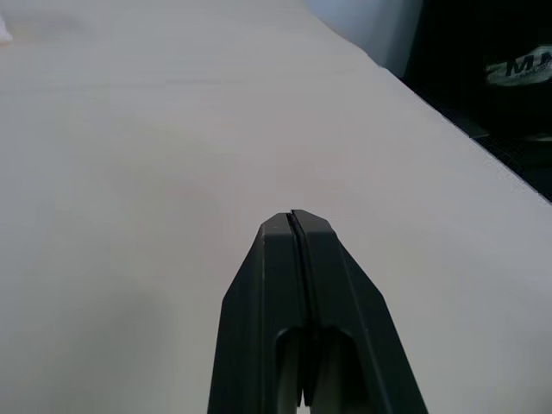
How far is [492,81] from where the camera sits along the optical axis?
86.6cm

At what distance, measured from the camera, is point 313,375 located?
0.209 feet

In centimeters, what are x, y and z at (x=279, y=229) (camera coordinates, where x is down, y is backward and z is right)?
(0.5, -7.7, 0.2)

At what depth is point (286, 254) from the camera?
0.069 m

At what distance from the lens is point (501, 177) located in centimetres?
29.4

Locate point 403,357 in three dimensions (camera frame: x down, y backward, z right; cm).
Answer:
(2.6, -5.8, 2.3)

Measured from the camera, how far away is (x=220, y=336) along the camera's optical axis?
60mm

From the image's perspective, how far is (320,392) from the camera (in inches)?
2.53

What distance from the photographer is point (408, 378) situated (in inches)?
2.21

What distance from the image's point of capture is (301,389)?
0.065 meters

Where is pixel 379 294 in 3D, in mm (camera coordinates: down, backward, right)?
(17, -66, 21)

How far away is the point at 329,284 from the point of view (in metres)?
0.063
